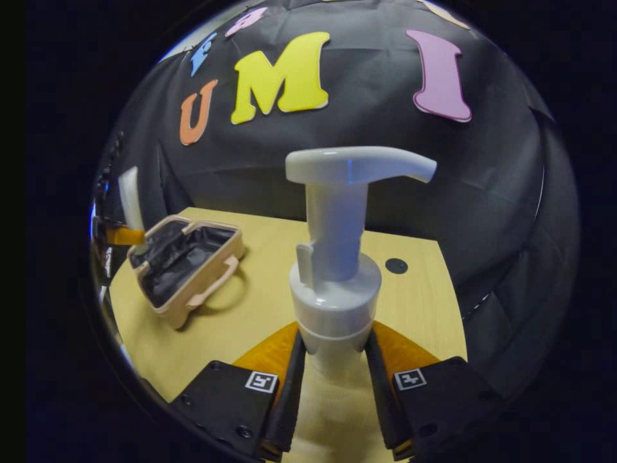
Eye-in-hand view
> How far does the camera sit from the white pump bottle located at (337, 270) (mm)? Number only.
83
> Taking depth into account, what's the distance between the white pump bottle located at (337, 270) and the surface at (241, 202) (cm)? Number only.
73.4
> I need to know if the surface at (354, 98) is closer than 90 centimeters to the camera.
yes
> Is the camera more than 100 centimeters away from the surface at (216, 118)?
no
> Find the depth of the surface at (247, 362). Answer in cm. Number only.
8.6
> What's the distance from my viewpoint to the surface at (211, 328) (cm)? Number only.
30.7
